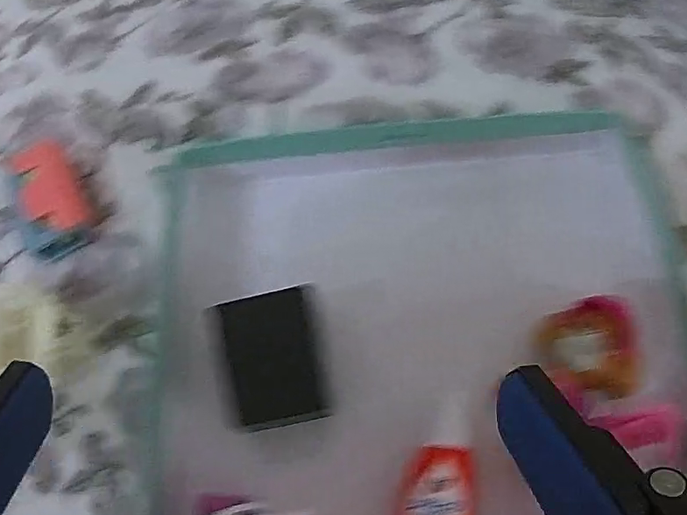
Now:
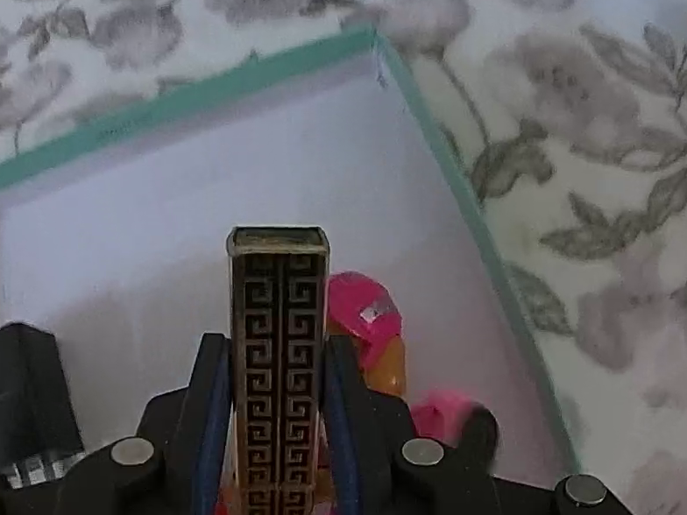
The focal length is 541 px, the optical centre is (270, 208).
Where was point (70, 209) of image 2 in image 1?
[334, 195]
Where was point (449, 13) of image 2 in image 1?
[652, 112]
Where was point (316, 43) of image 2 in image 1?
[568, 114]
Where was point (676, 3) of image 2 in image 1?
out of view
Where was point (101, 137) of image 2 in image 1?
[385, 140]
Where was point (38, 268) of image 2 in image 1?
[297, 241]
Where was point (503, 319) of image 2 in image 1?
[674, 358]
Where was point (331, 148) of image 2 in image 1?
[568, 200]
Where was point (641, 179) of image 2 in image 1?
out of view
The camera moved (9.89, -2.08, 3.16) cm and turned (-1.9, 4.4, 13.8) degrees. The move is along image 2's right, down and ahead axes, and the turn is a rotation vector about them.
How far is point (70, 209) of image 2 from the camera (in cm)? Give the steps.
Same point in image 1: (334, 195)
Lens distortion: too large to triangulate
Estimated depth ~ 23.4 cm
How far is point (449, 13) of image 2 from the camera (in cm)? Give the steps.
Same point in image 1: (652, 112)
Lens distortion: too large to triangulate
Estimated depth ~ 24.2 cm
